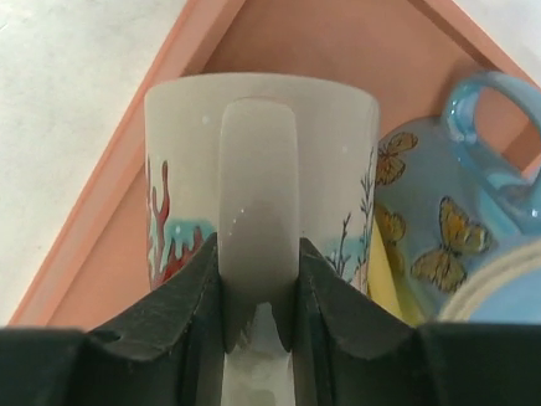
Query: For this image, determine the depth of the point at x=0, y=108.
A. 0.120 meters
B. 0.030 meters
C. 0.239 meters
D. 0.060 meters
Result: C
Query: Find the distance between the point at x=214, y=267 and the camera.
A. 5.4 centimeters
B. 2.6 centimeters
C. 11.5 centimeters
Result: C
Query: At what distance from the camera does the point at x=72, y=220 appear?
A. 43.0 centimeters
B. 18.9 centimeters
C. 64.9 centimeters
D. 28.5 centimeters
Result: D
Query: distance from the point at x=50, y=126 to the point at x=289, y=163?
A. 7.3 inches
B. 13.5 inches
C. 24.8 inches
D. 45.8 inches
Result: A
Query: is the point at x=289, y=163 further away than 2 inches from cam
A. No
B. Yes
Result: B
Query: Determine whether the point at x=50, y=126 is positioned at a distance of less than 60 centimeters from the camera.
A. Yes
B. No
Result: A
